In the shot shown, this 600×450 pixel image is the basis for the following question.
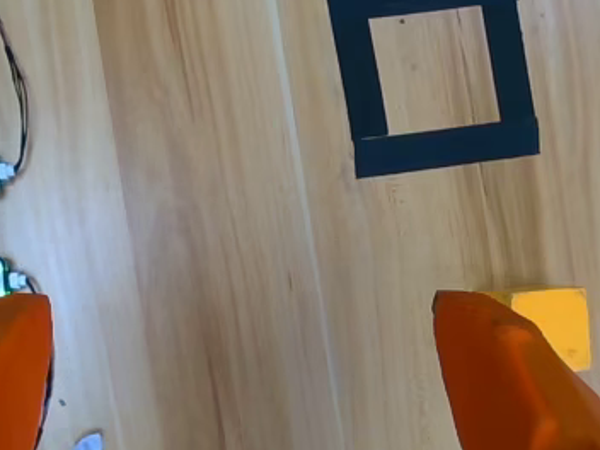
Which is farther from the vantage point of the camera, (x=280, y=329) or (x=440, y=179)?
(x=440, y=179)

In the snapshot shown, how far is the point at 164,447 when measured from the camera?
1.056ft

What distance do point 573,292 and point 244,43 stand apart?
204mm

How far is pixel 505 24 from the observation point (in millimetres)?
378

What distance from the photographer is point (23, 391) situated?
11.6 cm

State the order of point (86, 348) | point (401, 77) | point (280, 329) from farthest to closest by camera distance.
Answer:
point (401, 77) → point (280, 329) → point (86, 348)

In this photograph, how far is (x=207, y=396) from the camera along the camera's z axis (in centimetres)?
32.8

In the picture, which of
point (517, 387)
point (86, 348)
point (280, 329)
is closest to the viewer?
point (517, 387)

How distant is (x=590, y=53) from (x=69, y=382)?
32.6 centimetres

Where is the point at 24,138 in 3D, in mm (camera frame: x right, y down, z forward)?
(-135, -42, 317)

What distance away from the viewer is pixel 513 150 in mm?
375

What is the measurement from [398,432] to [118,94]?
0.224 meters

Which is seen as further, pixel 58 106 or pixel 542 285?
pixel 542 285

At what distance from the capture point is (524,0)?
1.252 ft

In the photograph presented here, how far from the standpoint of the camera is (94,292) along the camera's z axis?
0.319 meters

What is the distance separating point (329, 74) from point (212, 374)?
6.48 inches

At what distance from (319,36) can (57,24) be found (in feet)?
0.434

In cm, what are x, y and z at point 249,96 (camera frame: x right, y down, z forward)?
(-2.6, -6.5, 34.4)

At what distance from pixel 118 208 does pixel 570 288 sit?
0.225 metres

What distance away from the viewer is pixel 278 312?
1.115 ft

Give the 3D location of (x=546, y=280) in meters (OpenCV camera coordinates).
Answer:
(0.130, 0.030, 0.374)

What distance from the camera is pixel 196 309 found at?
0.330 m

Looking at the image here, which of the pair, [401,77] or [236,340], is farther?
[401,77]
